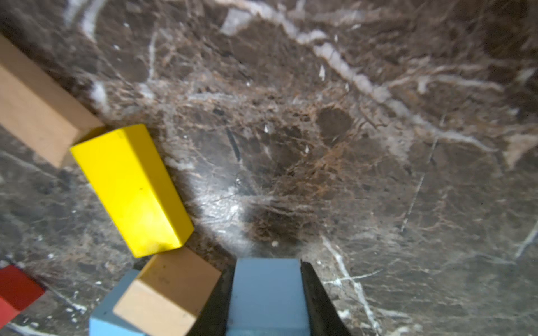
Q1. The yellow block at (120, 162) won't move. To reach it, does the blue block at (268, 303) go up or down in the image? Answer in JSON.
A1. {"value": "up"}

Q2. When the blue block at (268, 303) is moved to the yellow block at (120, 162), does it go right or left in the photo? Answer in JSON.
A2. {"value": "left"}

